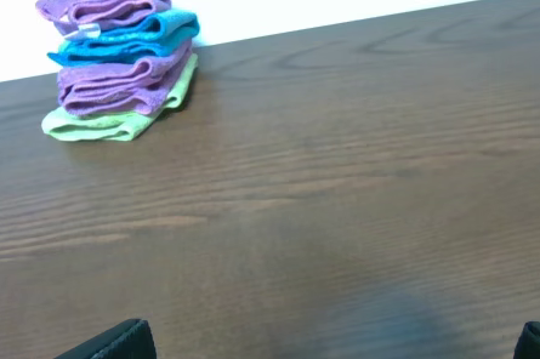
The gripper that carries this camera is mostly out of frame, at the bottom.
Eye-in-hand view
Q1. Where does the purple cloth @ (104, 87) sit laterally compared with the fingertips in centimetres? Number only. Use signs: + is right.
A1. -22.7

Q2. What distance is the lime-green cloth @ (121, 126) from the robot's fingertips in centimetres? Number only.
A2. 38.6

Q3. Forward gap along the approach axis between gripper tips and the purple cloth @ (104, 87) in centimetres? Number only.
A3. 33.1

